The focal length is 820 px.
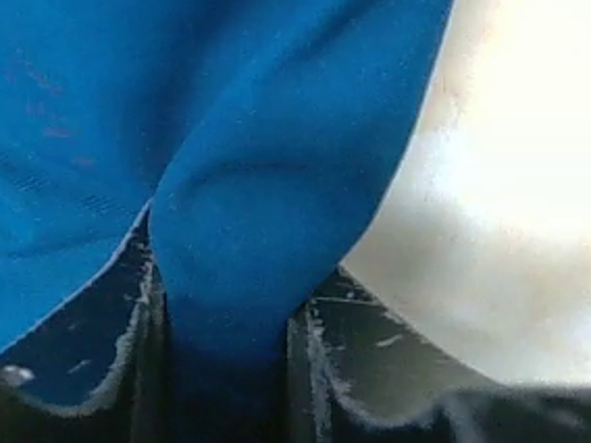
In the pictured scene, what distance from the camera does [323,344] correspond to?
0.286ft

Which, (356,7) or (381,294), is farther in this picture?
(381,294)

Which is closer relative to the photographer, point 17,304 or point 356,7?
point 356,7

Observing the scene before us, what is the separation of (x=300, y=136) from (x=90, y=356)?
0.06m

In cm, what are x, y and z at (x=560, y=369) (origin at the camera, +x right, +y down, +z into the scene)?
(4.5, 2.5, 14.7)

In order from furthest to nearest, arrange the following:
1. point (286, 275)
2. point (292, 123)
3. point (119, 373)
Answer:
point (292, 123), point (286, 275), point (119, 373)

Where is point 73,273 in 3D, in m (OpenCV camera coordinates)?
(-0.043, 0.010, 0.157)

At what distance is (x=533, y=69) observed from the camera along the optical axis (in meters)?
0.14

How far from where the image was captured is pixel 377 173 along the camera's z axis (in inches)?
5.68

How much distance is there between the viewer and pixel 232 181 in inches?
5.00

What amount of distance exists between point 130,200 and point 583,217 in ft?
0.26

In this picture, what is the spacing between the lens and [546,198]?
143 mm

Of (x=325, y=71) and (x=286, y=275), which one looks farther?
(x=325, y=71)

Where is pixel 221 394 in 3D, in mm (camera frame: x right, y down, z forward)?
(-10, 23, 112)

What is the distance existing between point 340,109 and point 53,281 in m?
0.07

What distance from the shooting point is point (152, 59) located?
5.70 inches

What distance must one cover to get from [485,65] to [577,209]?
0.03m

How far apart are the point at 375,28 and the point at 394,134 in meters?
0.02

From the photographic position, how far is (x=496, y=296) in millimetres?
150

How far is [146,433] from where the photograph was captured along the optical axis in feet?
0.25

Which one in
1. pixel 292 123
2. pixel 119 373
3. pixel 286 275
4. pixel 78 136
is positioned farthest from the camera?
pixel 78 136

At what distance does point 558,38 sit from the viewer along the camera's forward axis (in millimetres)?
138
